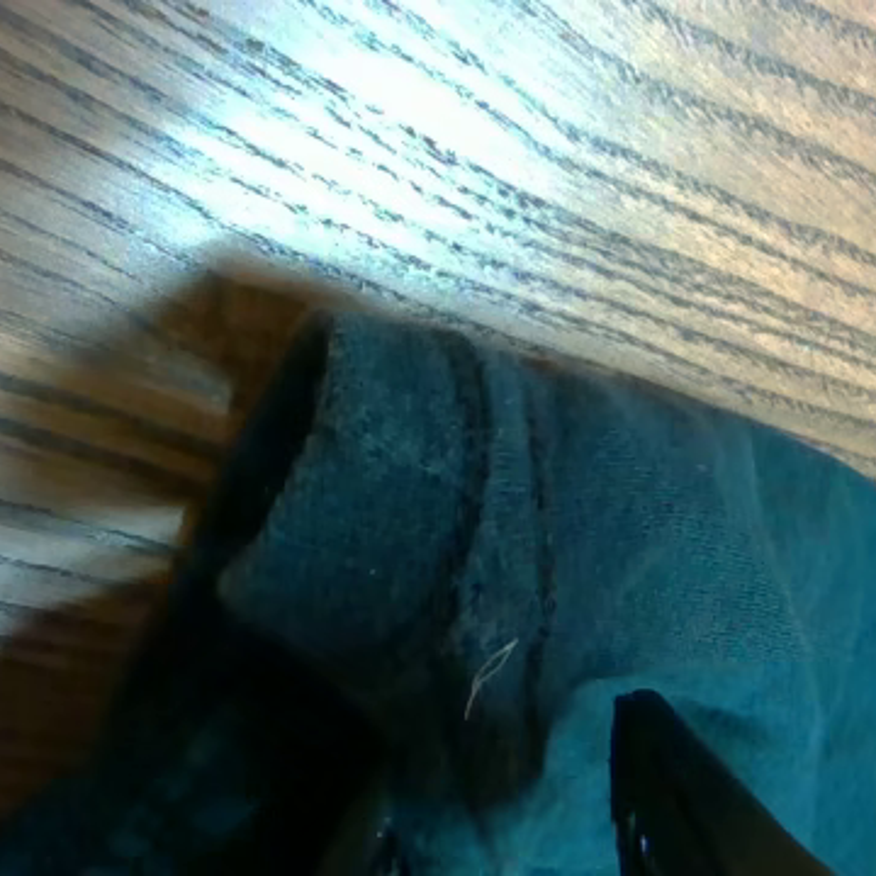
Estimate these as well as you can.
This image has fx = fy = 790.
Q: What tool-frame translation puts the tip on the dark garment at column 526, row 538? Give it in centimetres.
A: In the tool frame, the dark garment is offset from the fingertips by 0.2 cm to the right, 1.4 cm up and 1.8 cm forward.
